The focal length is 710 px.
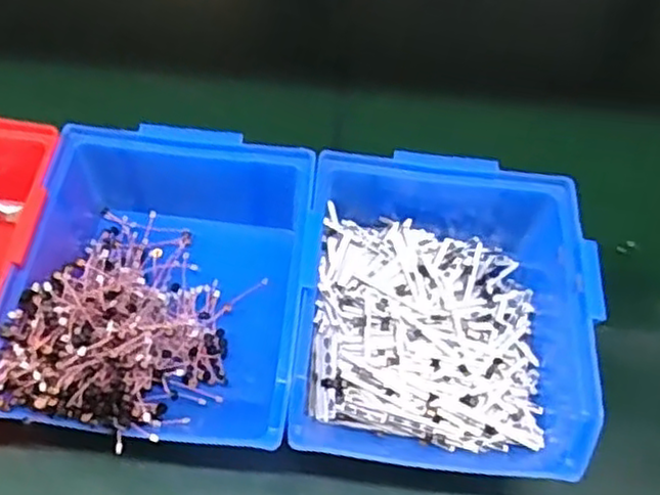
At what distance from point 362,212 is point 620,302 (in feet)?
0.494

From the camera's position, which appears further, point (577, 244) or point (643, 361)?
point (643, 361)

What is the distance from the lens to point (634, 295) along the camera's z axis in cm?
40.0

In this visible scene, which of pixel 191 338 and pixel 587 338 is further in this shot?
pixel 191 338

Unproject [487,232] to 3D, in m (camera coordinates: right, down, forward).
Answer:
(0.085, -0.008, 0.388)

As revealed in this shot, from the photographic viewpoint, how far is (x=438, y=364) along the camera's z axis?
336mm

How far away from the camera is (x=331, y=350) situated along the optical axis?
337 millimetres

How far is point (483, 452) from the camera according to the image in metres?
0.313

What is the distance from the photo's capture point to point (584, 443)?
0.961 feet

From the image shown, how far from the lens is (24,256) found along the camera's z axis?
0.967 ft

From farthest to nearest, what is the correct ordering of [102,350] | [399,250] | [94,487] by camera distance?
[399,250]
[94,487]
[102,350]

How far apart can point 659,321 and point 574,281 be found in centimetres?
9.9

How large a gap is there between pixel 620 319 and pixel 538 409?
0.093m

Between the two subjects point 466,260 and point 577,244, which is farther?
point 466,260

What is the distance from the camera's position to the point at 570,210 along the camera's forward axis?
0.336 m

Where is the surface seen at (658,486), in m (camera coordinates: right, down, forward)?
(0.153, 0.111, 0.340)

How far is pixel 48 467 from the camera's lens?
0.317 meters

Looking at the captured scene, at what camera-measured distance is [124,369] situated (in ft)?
0.938

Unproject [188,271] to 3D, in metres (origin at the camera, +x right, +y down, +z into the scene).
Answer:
(-0.072, 0.012, 0.361)

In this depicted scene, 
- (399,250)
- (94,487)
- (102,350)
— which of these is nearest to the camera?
(102,350)

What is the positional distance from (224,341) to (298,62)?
2.774 feet

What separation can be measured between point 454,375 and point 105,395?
6.15 inches

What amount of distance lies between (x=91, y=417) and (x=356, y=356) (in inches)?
4.87
